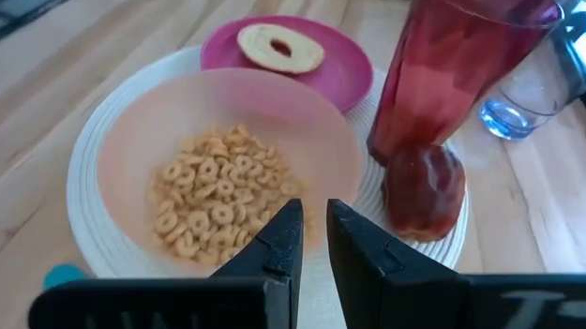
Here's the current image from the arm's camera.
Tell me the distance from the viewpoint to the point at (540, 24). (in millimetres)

179 mm

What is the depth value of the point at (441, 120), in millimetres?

231 mm

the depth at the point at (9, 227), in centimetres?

22.1 cm

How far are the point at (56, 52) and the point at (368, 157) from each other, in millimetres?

374 mm

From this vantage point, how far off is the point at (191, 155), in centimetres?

25.2 cm

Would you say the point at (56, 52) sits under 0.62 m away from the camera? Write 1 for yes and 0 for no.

1

